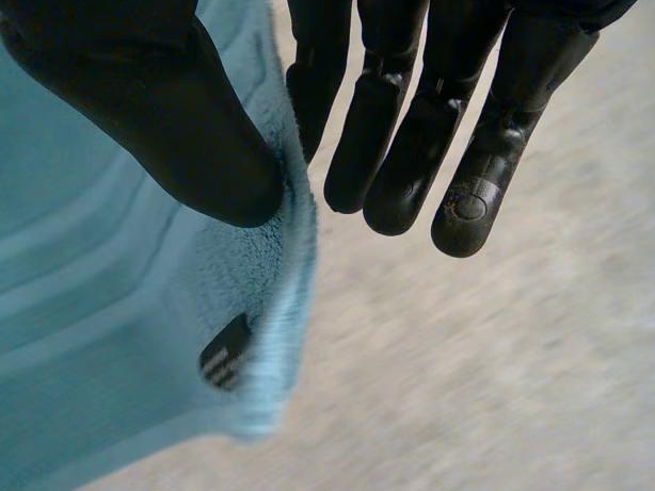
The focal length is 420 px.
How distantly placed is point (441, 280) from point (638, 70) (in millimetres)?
513

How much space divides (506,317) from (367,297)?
219 millimetres

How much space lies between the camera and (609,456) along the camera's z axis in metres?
0.621

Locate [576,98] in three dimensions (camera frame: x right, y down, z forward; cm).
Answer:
(41.6, -24.6, 69.4)

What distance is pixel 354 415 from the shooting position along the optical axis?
594 mm

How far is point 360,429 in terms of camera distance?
1.945 ft

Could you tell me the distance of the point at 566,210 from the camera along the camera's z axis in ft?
2.199

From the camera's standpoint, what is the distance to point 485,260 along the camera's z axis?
0.647 metres

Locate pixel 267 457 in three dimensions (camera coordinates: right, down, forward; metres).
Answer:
(-0.081, 0.284, 0.560)

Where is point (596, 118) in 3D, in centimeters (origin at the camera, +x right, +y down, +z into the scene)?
(45.0, -21.2, 69.4)

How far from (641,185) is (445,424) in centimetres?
50.6

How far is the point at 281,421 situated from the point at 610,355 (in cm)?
51.1

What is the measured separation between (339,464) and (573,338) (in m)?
0.403

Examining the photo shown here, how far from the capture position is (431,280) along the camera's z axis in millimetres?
630

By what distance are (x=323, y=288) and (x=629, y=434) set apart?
516 millimetres

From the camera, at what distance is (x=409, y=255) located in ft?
2.060

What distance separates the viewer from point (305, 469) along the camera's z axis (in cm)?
57.3

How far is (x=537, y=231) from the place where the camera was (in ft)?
2.170
